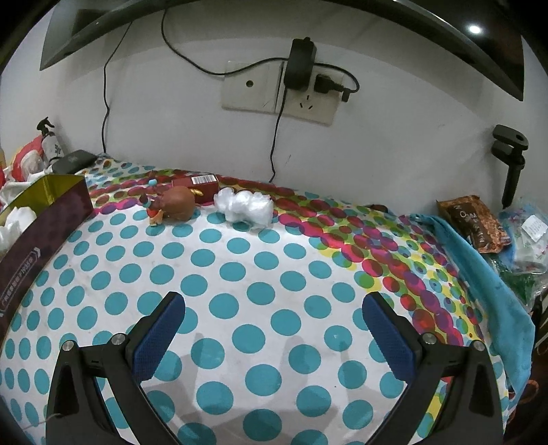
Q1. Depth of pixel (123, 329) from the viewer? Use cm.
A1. About 12.3 centimetres from the camera.

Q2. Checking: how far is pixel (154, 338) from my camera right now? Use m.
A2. I'd say 0.071 metres.

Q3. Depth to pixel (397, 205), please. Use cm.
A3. It's roughly 33.3 centimetres from the lens.

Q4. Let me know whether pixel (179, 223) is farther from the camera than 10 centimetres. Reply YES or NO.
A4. YES

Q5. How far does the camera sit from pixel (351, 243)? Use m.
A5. Pixel (351, 243) sits about 0.252 metres away.

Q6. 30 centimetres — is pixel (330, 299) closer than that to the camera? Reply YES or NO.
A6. YES

